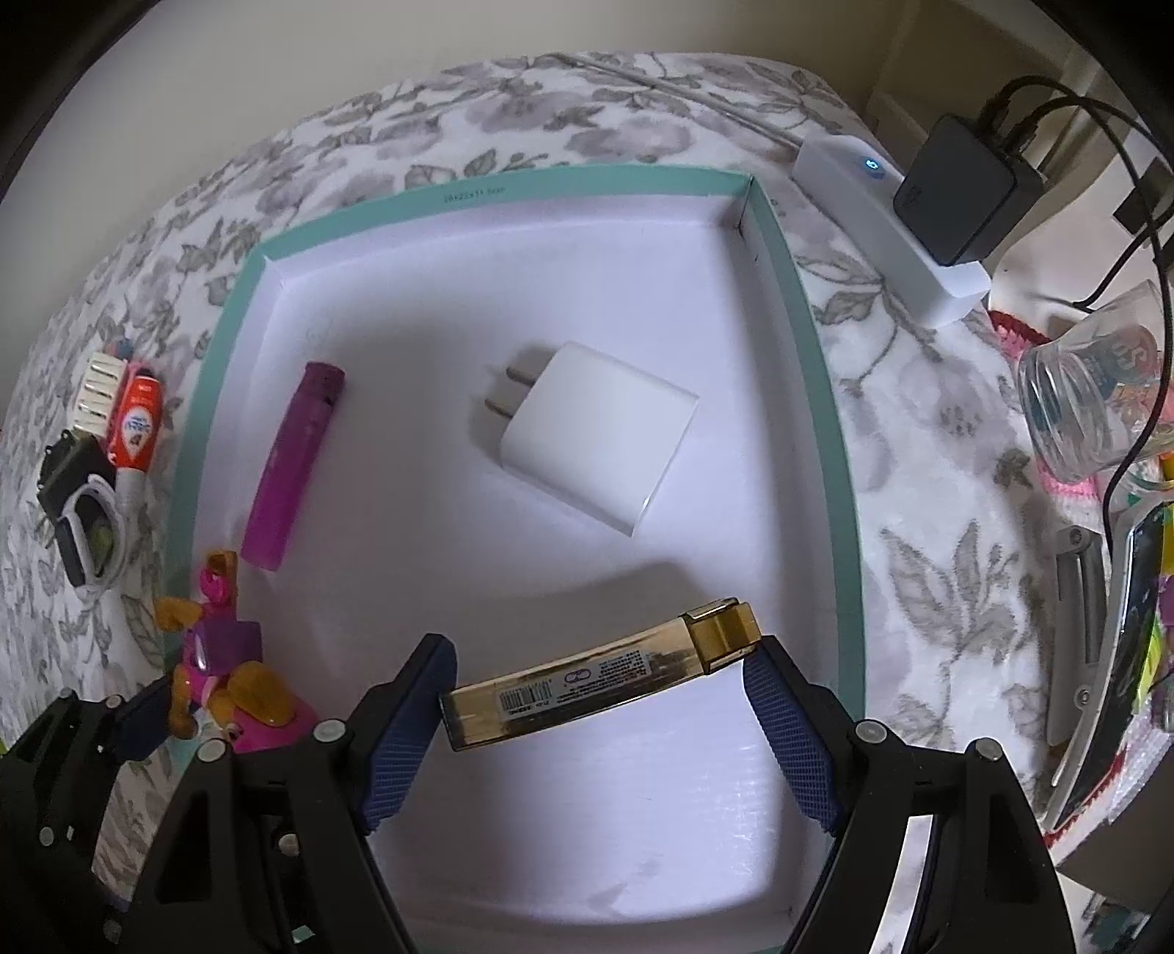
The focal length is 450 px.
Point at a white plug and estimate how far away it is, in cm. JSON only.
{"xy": [596, 432], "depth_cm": 11.5}
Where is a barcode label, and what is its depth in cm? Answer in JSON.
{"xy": [572, 684], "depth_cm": 10.1}
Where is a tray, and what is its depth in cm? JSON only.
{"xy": [642, 826], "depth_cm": 11.8}
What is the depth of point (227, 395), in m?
0.14
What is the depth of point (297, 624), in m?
0.13
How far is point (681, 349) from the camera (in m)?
0.15
